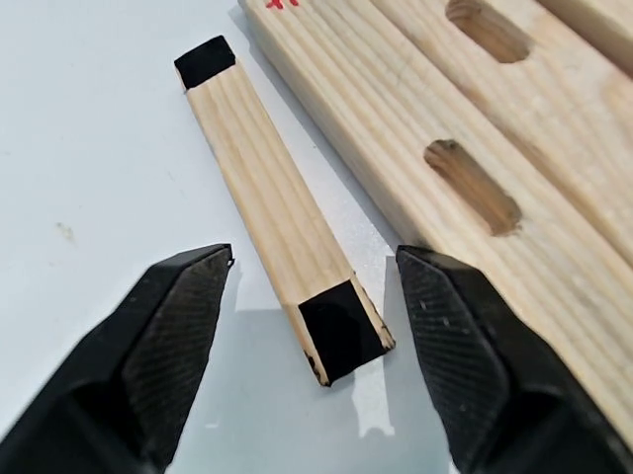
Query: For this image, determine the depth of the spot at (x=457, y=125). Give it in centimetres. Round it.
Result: Around 9 centimetres.
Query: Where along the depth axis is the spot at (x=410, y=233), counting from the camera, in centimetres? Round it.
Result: Roughly 9 centimetres.
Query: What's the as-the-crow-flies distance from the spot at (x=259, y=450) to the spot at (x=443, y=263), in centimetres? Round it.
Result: roughly 8 centimetres
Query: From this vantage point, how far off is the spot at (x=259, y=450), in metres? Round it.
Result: Depth: 0.09 metres.
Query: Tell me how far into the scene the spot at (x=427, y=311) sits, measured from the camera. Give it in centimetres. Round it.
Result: It's about 8 centimetres away.
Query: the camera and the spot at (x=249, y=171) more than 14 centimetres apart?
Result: No.
